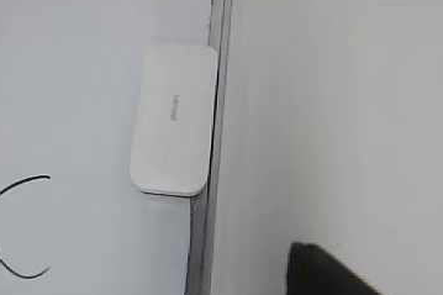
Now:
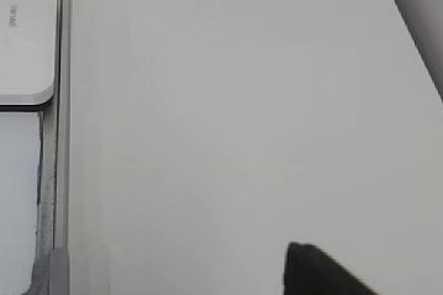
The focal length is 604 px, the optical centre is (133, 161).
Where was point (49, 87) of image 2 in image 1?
[201, 186]
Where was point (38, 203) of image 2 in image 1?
[186, 293]
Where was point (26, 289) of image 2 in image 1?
out of view
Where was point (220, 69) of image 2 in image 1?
[367, 156]
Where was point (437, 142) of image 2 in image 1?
out of view
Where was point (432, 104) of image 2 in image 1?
out of view
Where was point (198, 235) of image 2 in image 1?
out of view
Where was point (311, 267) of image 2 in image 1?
on the gripper
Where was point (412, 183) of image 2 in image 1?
out of view
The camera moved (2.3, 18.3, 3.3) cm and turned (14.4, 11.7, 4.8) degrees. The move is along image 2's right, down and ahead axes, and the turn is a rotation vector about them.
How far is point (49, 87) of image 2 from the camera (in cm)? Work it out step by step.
In image 1: (201, 186)
Lens distortion: small
With the camera's turn undone = (201, 186) rotated by (-14.4, -11.7, -4.8) degrees = (85, 342)
Parallax in y = 342 - 87 = 255 px
Pixels from centre = 342 - 161 = 181 px
Depth = (focal length · move down - pixels from centre · move ahead) / parallax = (604 · 18.3 - 181 · 3.3) / 255 = (11053.2 - 597.3) / 255 = 10455.9 / 255 = 41.0 cm
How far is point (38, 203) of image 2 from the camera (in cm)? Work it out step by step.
In image 1: (186, 293)
Lens distortion: small
With the camera's turn undone = (186, 293) rotated by (-14.4, -11.7, -4.8) degrees = (80, 466)
Parallax in y = 466 - 203 = 263 px
Pixels from centre = 466 - 161 = 305 px
Depth = (focal length · move down - pixels from centre · move ahead) / parallax = (604 · 18.3 - 305 · 3.3) / 263 = (11053.2 - 1006.5) / 263 = 10046.7 / 263 = 38.2 cm
